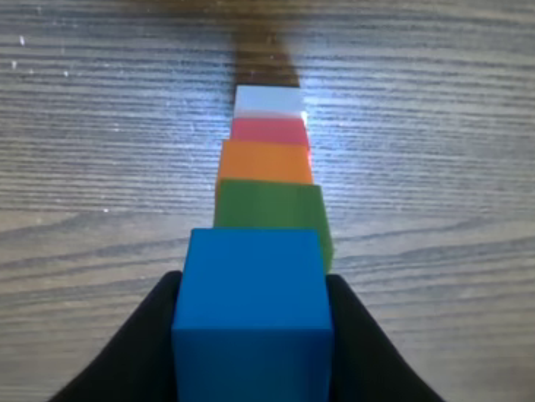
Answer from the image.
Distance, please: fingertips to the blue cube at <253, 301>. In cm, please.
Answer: 2.0 centimeters
